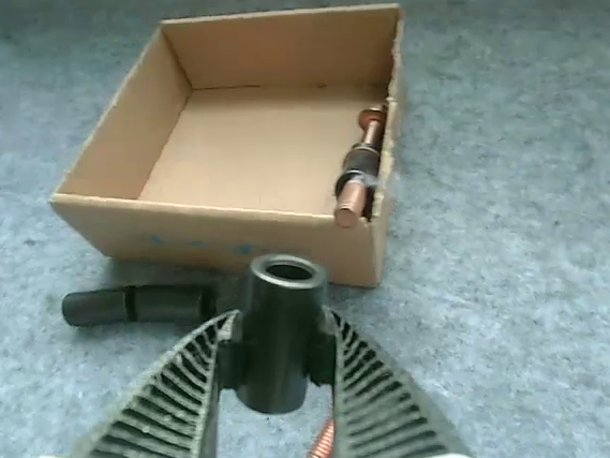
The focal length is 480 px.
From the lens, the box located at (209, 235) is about 0.213 meters away.
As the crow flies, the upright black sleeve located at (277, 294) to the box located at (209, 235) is 0.117 meters.
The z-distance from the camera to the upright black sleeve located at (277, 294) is 0.102 meters.
